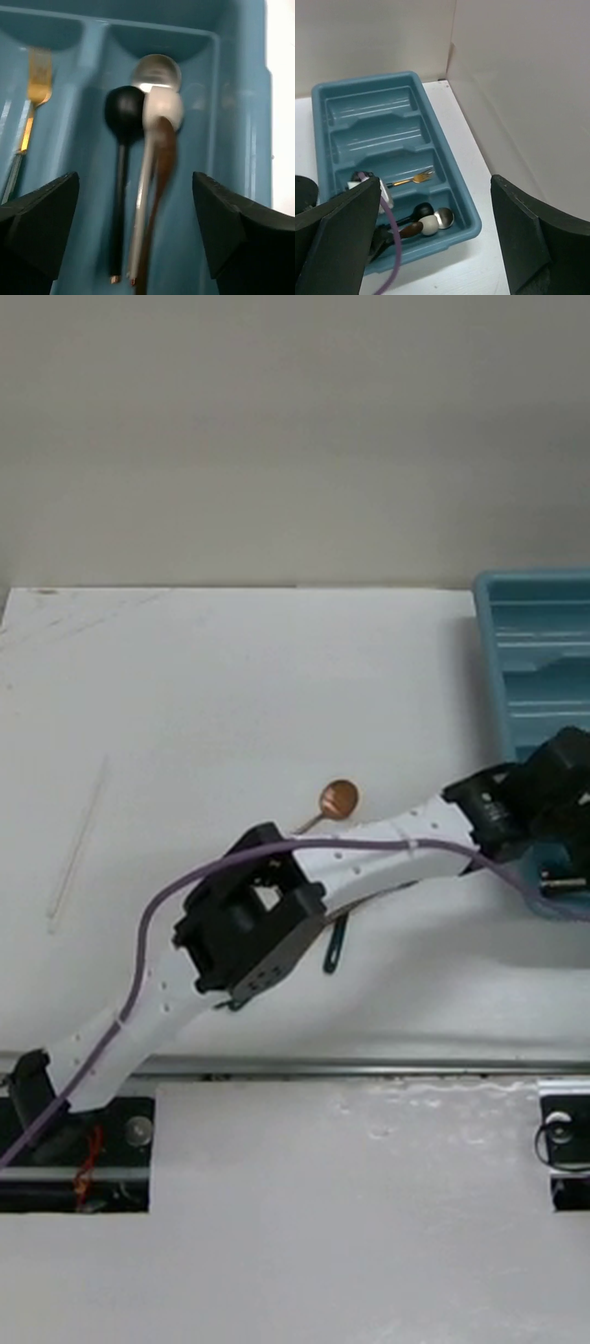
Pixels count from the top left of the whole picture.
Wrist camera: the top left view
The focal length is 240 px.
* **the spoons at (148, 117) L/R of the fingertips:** right
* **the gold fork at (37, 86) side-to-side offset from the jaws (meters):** left by 0.100
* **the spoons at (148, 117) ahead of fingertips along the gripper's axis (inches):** 2.8
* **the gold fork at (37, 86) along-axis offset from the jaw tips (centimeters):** 12.1
